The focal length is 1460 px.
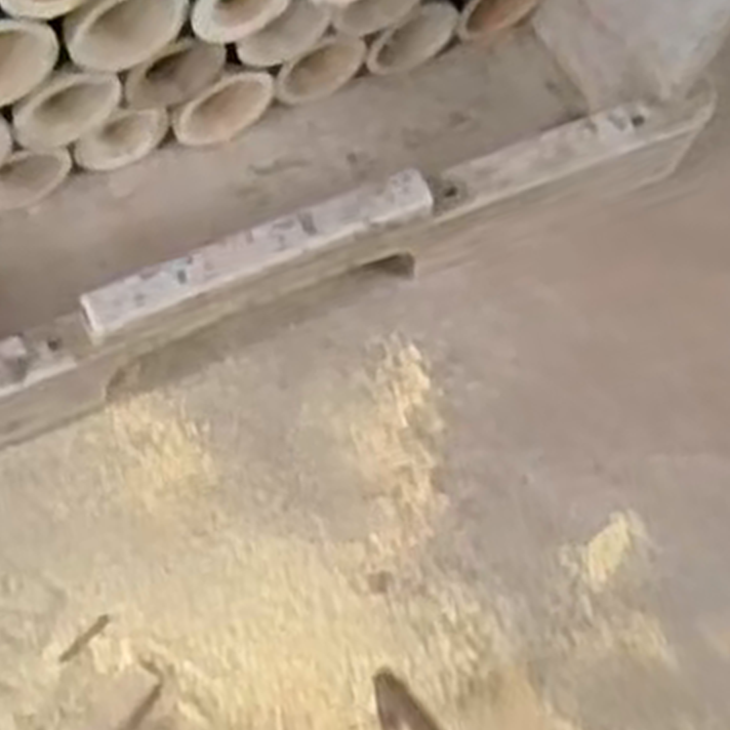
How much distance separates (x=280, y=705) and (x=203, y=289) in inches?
8.66

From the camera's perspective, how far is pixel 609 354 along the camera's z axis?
0.892 metres

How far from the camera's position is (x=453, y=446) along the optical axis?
0.847m

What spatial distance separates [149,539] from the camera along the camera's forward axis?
0.797 metres

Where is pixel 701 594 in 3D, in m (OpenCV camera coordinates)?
(0.185, 0.126, 0.840)

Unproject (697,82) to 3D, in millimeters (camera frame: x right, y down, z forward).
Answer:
(193, -165, 866)

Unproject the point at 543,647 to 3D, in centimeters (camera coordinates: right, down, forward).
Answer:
(9.4, 15.0, 80.7)

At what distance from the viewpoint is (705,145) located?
94.9 cm

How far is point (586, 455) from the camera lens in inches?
33.91

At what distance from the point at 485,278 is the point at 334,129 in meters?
0.136

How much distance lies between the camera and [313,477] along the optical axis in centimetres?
82.7

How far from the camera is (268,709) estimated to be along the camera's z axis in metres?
0.767

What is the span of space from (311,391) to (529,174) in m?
0.179

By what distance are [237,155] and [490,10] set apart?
0.192 meters

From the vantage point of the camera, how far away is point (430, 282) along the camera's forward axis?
0.881 meters

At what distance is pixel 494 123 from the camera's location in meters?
0.927

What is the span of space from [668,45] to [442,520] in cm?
30.7
